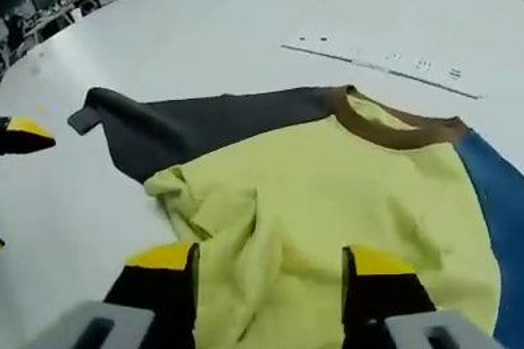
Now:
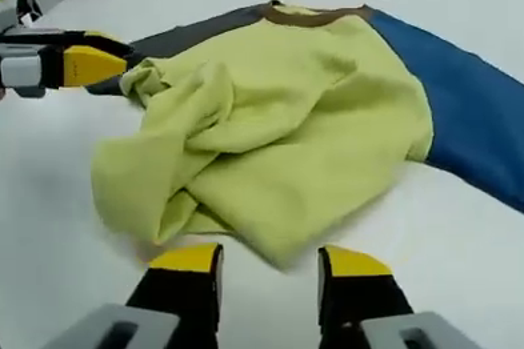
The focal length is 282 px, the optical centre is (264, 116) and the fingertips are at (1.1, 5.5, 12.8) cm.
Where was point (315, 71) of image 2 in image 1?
[389, 237]
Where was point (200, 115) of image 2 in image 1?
[237, 321]
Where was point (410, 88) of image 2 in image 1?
[488, 288]
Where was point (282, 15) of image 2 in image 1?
[357, 118]
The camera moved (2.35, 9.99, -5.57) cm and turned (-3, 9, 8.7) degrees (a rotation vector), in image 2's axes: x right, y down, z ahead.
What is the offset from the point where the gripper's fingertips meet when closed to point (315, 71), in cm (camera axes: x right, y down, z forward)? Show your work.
Same point in image 1: (389, 237)
Lens distortion: too large to triangulate
Estimated depth ≈ 23.6 cm
Right of the camera = (x - centre x) * depth / focal length = (315 - 264) * 23.6 / 282 = 4.3 cm
Down from the camera = (y - centre y) * depth / focal length = (71 - 116) * 23.6 / 282 = -3.8 cm
From the fingertips = (right, down, depth) - fingertips = (4.3, -3.8, 23.6) - (1.1, 5.5, 12.8) = (3.2, -9.3, 10.8) cm
Between the fingers? no
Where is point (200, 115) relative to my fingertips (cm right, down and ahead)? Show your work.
Same point in image 1: (237, 321)
Lens distortion: too large to triangulate
Estimated depth ≈ 16.5 cm
Right of the camera = (x - centre x) * depth / focal length = (200 - 264) * 16.5 / 282 = -3.7 cm
Down from the camera = (y - centre y) * depth / focal length = (115 - 116) * 16.5 / 282 = -0.1 cm
From the fingertips = (right, down, depth) - fingertips = (-3.7, -0.1, 16.5) - (1.1, 5.5, 12.8) = (-4.8, -5.6, 3.7) cm
Between the fingers? no
